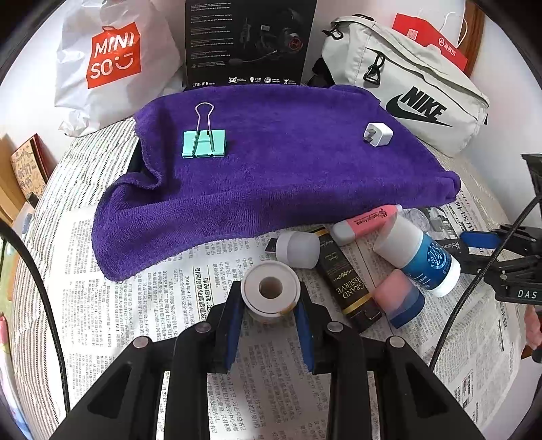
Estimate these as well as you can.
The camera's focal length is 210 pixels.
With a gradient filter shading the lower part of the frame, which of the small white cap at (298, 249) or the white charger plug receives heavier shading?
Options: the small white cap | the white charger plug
the small white cap
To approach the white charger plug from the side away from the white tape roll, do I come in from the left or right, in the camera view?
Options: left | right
right
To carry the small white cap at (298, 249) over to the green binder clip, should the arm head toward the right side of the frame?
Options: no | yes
no
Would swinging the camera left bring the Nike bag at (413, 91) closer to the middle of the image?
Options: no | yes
no
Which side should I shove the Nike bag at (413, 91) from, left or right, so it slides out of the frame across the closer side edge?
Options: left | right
left
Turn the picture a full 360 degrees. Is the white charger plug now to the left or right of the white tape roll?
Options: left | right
right
